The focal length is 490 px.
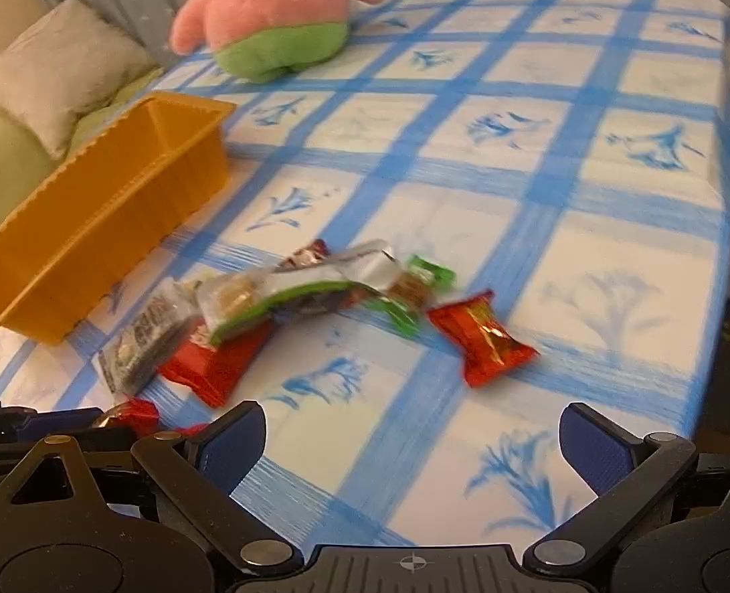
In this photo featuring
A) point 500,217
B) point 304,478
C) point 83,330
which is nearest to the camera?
point 304,478

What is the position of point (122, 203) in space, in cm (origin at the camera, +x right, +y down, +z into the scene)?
(-17.9, -6.7, 33.2)

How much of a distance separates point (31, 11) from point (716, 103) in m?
1.92

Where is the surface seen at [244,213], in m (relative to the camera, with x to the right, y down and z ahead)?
(-0.093, -0.063, 0.375)

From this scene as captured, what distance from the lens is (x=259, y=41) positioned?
1.552ft

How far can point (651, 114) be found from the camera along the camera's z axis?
0.29 metres

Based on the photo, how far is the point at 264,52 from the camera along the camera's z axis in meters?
0.48

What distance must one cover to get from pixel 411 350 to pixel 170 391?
0.485 ft

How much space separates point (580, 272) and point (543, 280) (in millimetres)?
19

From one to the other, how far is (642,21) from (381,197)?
336 millimetres

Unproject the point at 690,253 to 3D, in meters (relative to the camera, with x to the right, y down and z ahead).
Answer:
(0.164, -0.022, 0.215)

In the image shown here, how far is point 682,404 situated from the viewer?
0.566 ft

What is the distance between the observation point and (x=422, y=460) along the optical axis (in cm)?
20.3

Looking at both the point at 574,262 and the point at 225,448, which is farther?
the point at 574,262

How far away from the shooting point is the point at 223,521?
0.215ft

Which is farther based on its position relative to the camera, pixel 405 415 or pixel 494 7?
pixel 494 7

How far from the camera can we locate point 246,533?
63 mm

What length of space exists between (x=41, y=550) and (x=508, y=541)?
162 mm

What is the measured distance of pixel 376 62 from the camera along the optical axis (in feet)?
1.58

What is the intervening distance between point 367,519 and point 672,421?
131 millimetres

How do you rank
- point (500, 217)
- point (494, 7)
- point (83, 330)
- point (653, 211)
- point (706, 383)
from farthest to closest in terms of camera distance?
point (494, 7) → point (83, 330) → point (500, 217) → point (653, 211) → point (706, 383)

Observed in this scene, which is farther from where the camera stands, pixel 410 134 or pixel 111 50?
pixel 111 50

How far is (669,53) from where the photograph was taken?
0.33m
